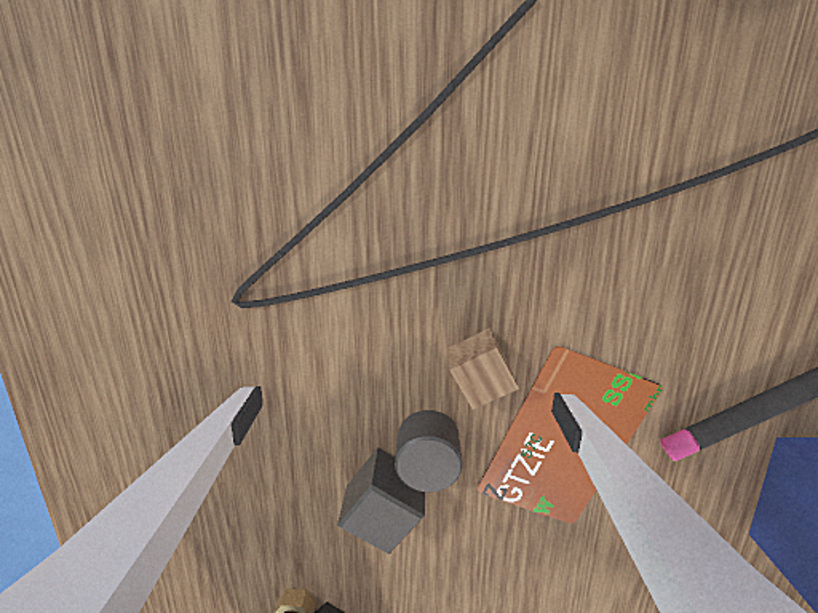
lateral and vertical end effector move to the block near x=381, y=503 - Left 1.2 cm and down 8.0 cm
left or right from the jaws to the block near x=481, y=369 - Right
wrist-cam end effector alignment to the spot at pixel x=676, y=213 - Right 10.4 cm and up 4.0 cm
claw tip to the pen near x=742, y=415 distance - 16.2 cm
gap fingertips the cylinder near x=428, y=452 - 7.6 cm
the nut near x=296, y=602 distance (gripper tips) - 19.0 cm
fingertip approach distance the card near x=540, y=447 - 6.8 cm
